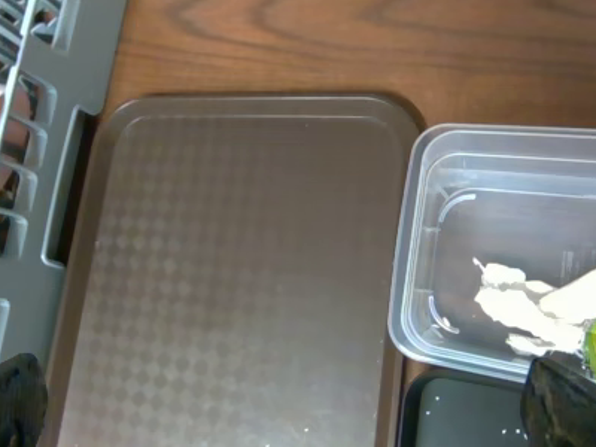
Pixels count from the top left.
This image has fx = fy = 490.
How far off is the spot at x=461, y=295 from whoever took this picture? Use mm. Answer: Roughly 347mm
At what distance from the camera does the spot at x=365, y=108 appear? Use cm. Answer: Roughly 39.3cm
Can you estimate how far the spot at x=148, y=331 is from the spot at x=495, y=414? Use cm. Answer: Roughly 27.5cm
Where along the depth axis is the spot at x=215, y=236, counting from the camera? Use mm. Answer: Roughly 409mm
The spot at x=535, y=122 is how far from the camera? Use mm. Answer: Roughly 361mm
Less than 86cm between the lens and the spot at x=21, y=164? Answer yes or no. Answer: Yes
